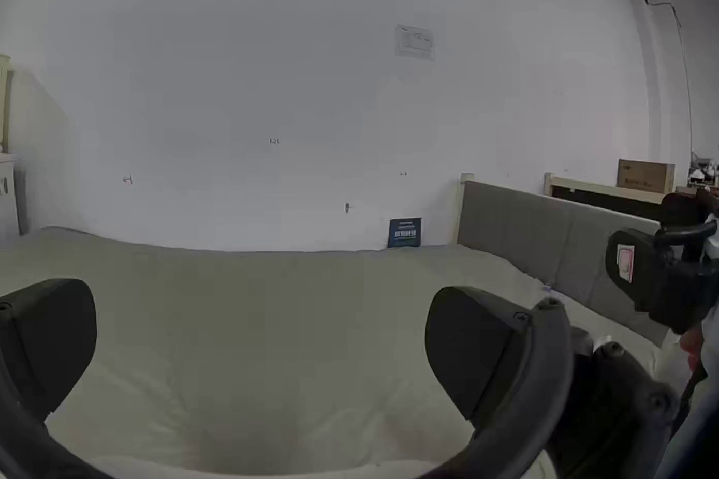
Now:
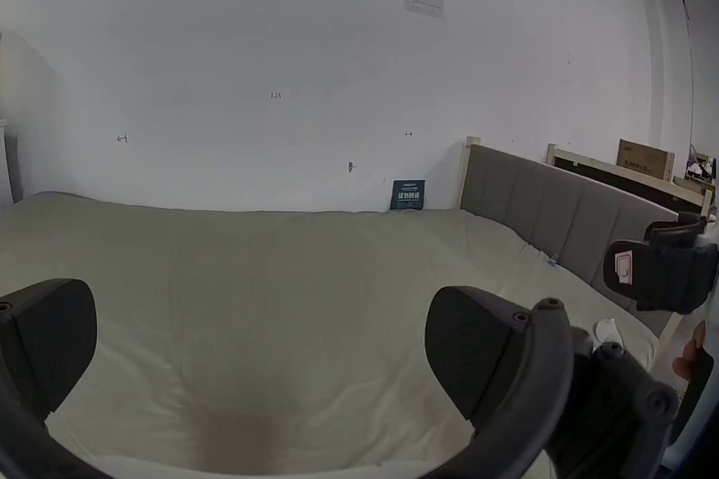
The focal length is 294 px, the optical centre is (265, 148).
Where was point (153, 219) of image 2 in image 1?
[156, 256]
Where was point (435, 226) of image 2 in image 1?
[431, 260]
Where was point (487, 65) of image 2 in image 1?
[479, 102]
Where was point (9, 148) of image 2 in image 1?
[17, 182]
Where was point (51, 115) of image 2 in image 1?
[59, 153]
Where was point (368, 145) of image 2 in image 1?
[364, 186]
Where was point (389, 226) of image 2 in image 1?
[386, 261]
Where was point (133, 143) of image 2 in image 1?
[138, 184]
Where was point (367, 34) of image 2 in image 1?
[360, 79]
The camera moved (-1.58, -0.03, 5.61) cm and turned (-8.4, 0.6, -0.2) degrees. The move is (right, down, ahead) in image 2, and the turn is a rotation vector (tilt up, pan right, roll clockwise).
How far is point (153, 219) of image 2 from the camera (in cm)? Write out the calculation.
Same point in image 1: (156, 256)
Lens distortion: too large to triangulate
Depth by eye ~ 101.0 cm
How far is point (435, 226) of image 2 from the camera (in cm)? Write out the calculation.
Same point in image 1: (431, 260)
Lens distortion: too large to triangulate
Depth by eye ~ 100.6 cm
